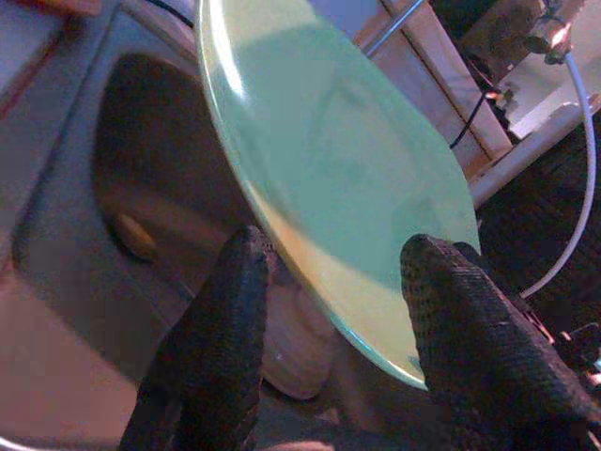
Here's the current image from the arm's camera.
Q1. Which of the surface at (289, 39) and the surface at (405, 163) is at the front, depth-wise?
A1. The surface at (289, 39)

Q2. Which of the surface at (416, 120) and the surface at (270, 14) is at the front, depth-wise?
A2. The surface at (270, 14)

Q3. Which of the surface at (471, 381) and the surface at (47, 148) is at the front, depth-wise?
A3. The surface at (471, 381)

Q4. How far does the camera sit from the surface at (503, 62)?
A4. Approx. 0.609 meters

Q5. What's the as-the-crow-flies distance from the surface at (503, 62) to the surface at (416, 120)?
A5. Approx. 0.457 meters

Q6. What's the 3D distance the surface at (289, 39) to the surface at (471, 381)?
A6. Approx. 0.186 meters

